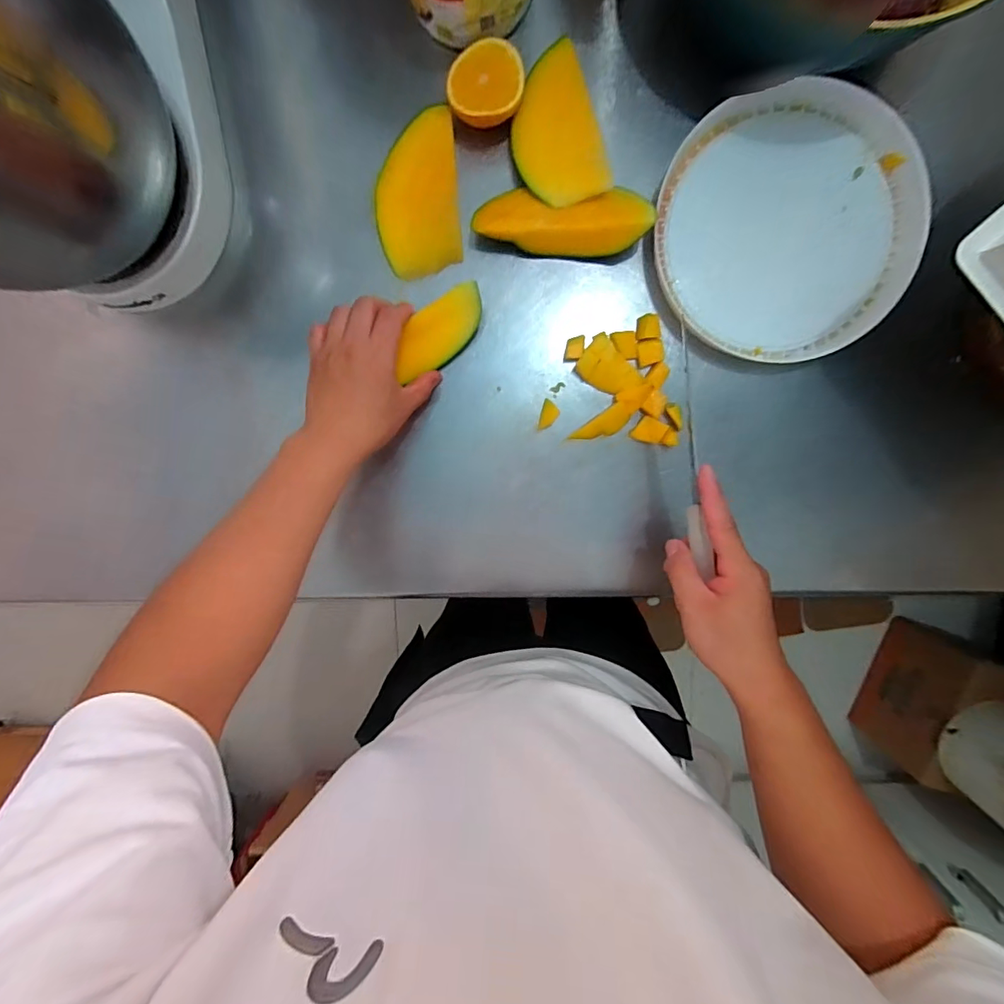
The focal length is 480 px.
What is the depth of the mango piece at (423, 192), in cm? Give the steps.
Endpoints: (420, 113), (432, 275)
Physical size ≈ 13.5 cm
Size in the image = √((432 − 420)² + (275 − 113)²) = 162 px
Depth = focal length × physical size ÷ size in the image = 480 × 13.5 ÷ 162 = 40.0 cm
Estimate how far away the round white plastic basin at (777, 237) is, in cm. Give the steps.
Endpoints: (792, 80), (792, 364)
Physical size ≈ 23.5 cm
Size in the image = 364 − 80 = 284 px
Depth = focal length × physical size ÷ size in the image = 480 × 23.5 ÷ 284 = 39.7 cm
